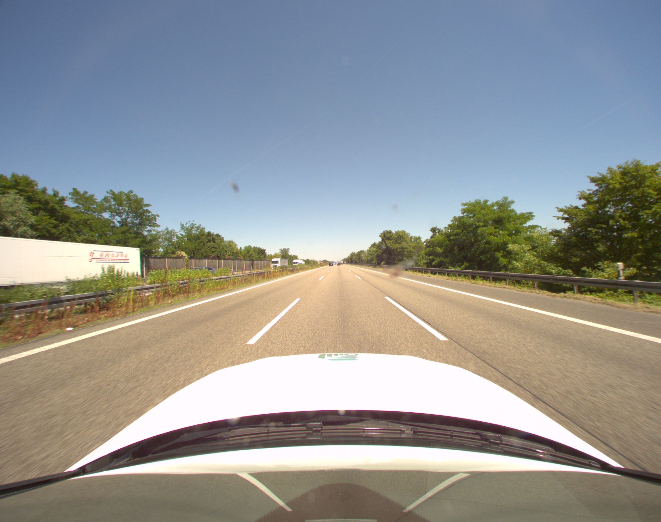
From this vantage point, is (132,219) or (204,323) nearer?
(204,323)

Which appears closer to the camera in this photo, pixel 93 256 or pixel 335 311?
pixel 335 311

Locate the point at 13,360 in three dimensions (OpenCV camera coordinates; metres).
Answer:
(-5.40, 1.68, 4.15)

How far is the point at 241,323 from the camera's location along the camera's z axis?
6401 millimetres

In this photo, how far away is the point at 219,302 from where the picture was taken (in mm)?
9933

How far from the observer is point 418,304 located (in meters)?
8.62

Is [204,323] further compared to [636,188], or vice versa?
[636,188]

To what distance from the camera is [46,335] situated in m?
5.68

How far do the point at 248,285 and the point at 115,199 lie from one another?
28.1m

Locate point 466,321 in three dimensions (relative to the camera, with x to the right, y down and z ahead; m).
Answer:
(3.27, 1.51, 6.16)

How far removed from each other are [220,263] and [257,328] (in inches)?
2364

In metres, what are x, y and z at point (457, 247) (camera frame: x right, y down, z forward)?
(15.77, -1.50, 31.85)

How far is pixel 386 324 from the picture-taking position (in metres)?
6.00

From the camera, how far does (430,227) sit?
38164 mm

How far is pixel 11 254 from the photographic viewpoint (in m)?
15.2

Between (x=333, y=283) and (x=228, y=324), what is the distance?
40.3 feet

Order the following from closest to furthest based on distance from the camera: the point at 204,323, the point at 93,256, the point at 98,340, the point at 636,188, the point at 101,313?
1. the point at 98,340
2. the point at 204,323
3. the point at 101,313
4. the point at 636,188
5. the point at 93,256

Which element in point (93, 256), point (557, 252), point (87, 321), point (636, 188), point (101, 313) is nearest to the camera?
point (87, 321)

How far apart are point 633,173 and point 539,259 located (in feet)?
25.3

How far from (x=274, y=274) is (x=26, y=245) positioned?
17.9 m

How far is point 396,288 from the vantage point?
555 inches

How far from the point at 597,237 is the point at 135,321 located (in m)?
19.9

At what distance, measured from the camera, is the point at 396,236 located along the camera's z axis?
51.4 meters
